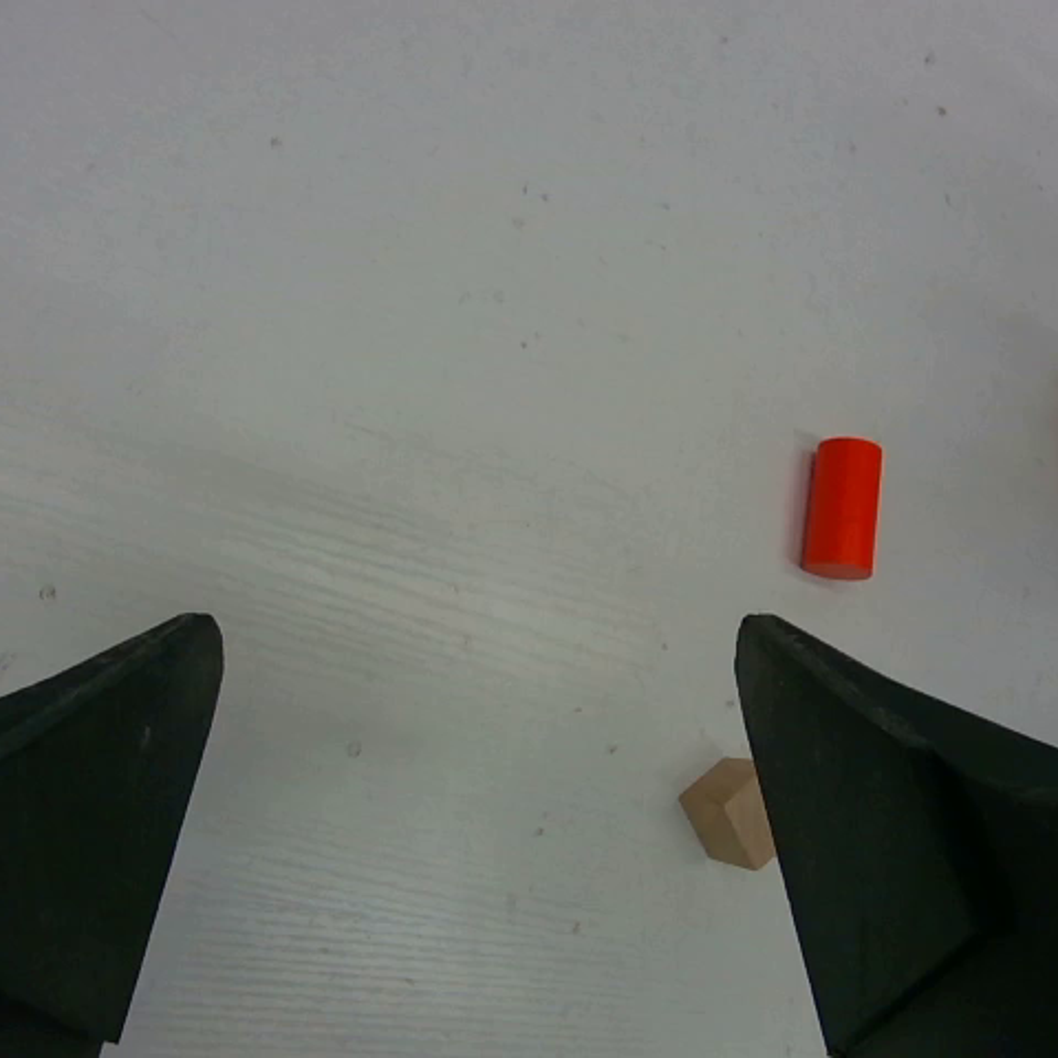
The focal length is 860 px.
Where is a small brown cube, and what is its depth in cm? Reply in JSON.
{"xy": [728, 812], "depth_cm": 26.3}
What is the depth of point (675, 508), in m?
0.307
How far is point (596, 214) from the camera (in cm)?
31.4
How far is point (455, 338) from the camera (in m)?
0.281
